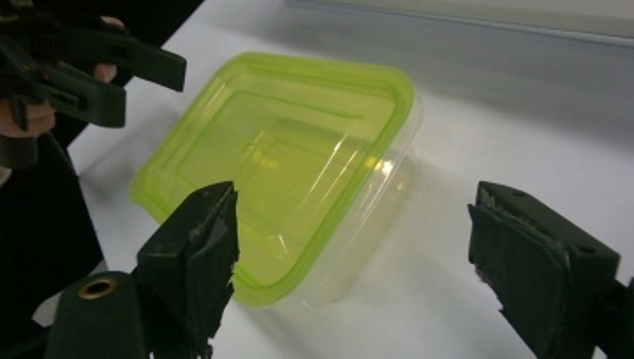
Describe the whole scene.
A clear plastic container with a lime green lid sits on a white surface, between the two dark, worn-edged jaws of a gripper. At the upper left, a hand is partly visible by another dark gripper-like tool, with a dark area below it.

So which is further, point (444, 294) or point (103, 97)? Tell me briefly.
Of the pair point (444, 294) and point (103, 97), the one farther out is point (103, 97).

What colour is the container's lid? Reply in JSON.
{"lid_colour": "lime green"}

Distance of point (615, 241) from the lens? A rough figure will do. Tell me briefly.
Point (615, 241) is at a depth of 13 cm.

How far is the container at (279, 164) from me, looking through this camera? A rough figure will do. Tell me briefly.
The camera is separated from the container at (279, 164) by 24 cm.

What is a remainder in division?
The amount left over

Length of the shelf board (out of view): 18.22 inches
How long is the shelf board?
The shelf board is 18.22 inches long.

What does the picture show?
The picture shows a gripper's dark jaws on either side of a clear plastic container with a green lid on a white surface.

